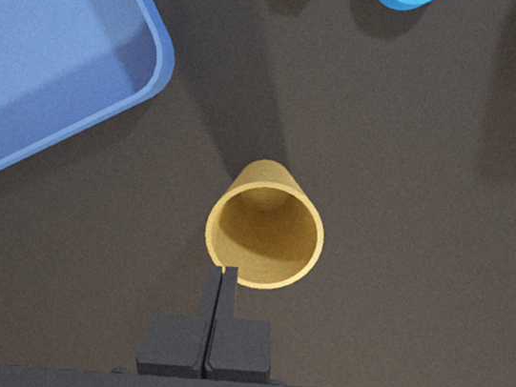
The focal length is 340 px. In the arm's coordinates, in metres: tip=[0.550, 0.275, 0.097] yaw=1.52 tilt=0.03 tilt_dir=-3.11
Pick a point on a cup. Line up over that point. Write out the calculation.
Cup: at (264, 228)
Spot straight below the gripper: (247, 175)
Error right in the picture ≈ 0.017 m
Error up in the picture ≈ -0.033 m
Picture right, in the arm's axes = (cos(yaw), sin(yaw)) = (cos(1.52), sin(1.52)) = (0.051, 0.999)
Picture up, in the arm's axes = (-sin(yaw), cos(yaw)) = (-0.999, 0.051)
Move = error right * picture right + error up * picture up = 0.017 * (0.051, 0.999) + (-0.033) * (-0.999, 0.051) = (0.034, 0.015) m
Target = tip + move = (0.550, 0.275) + (0.034, 0.015) = (0.584, 0.290) m
Distance to move = sqrt(0.034^2 + 0.015^2) = 0.037 m
Lined up before the move (within 0.02 m)? 0.037 >= 0.02, so no
